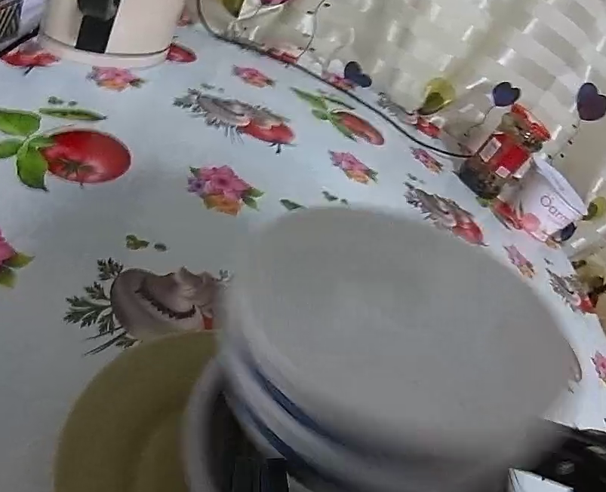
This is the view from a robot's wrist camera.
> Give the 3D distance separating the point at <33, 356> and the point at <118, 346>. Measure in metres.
0.044 metres
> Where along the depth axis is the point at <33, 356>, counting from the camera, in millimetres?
190 millimetres
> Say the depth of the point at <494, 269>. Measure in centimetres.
16.2 centimetres
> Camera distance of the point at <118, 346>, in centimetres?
21.6 centimetres
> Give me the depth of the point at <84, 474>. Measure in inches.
5.5 inches
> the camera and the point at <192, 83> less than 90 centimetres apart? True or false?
True
